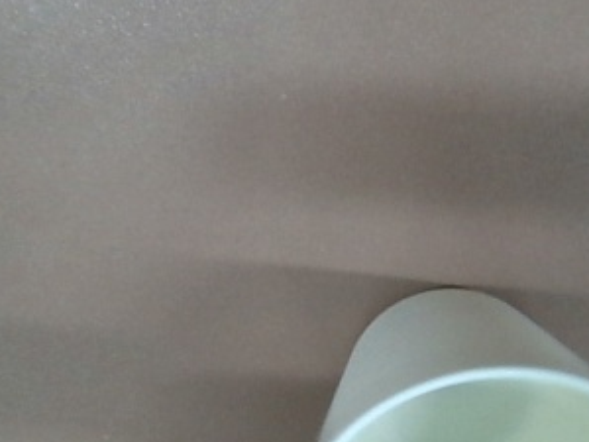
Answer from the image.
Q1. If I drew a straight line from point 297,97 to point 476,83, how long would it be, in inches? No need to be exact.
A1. 2 in

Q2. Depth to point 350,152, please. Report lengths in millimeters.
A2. 204 mm

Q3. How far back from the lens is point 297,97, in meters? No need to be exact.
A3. 0.20 m

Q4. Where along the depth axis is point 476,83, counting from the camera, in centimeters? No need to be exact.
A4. 20 cm

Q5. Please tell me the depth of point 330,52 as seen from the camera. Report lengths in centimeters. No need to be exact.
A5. 20 cm

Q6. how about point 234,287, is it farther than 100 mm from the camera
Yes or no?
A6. Yes

